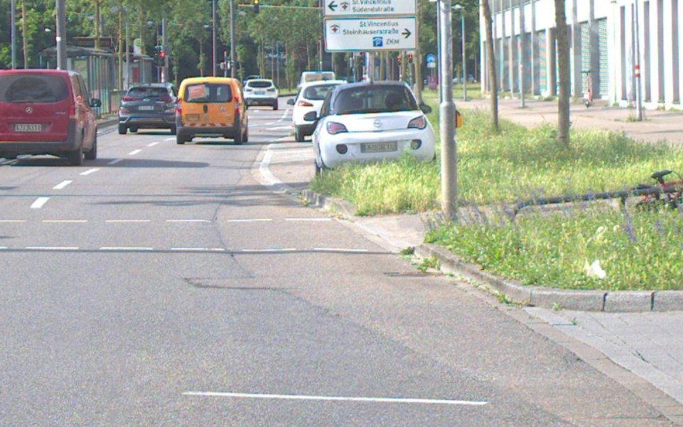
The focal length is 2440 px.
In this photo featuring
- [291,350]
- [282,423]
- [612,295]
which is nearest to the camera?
[282,423]

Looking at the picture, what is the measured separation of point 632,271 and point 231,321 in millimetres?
2946

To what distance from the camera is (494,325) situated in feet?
52.7

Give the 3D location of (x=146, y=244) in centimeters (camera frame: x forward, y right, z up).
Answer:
(2381, -191, -29)

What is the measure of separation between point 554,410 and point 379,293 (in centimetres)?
678

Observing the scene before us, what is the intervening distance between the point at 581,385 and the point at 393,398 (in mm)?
1078

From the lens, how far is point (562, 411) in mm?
11691

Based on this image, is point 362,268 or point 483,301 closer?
point 483,301

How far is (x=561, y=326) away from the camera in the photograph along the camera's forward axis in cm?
1602

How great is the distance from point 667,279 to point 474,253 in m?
4.19

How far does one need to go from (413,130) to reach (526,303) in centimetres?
1765

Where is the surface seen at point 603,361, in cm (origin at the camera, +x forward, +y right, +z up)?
(1400, 149, -84)

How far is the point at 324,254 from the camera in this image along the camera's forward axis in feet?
73.3

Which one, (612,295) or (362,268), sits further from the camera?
(362,268)

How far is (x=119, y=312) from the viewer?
16832mm

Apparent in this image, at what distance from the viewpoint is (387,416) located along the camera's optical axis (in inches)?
451

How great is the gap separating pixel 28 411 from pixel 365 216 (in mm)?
15964

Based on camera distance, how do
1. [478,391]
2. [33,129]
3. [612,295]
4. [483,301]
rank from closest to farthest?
1. [478,391]
2. [612,295]
3. [483,301]
4. [33,129]

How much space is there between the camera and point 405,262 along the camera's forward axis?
2171cm

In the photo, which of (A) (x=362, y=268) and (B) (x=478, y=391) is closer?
(B) (x=478, y=391)

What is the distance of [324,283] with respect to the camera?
19.6m

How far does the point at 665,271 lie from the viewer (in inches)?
677

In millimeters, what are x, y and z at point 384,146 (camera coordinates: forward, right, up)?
(35219, 614, 964)
